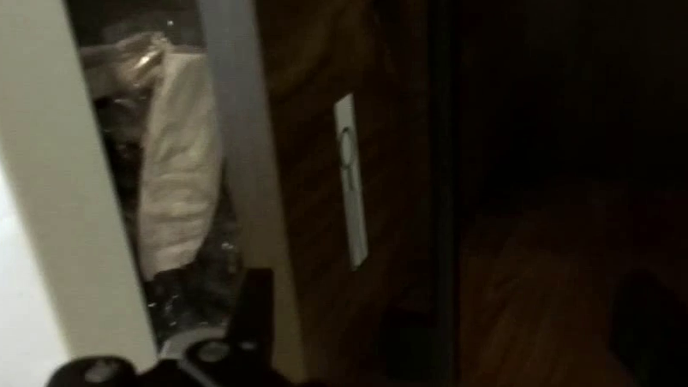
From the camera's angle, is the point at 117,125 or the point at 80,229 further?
the point at 117,125

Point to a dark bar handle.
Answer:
(446, 157)

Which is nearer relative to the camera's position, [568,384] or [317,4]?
[317,4]

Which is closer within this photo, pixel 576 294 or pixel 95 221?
pixel 95 221

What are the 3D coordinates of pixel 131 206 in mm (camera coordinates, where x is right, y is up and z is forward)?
(-85, -5, 248)

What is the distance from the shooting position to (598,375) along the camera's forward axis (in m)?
0.512

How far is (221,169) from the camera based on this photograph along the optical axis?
0.283 meters

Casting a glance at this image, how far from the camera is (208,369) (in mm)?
108

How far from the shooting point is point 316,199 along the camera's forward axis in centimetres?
21.9

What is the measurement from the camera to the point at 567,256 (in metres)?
0.690

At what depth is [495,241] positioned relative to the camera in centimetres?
73.4

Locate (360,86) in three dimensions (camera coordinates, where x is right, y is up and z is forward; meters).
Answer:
(0.006, 0.040, 0.239)

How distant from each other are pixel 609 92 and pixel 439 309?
738mm

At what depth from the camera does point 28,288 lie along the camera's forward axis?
0.668 ft

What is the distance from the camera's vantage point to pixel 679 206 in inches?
30.86

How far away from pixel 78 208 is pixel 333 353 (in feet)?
0.361

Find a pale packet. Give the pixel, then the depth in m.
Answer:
[181, 162], 0.261 m

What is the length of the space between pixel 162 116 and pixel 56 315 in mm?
86

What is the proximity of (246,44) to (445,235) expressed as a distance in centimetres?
13.1
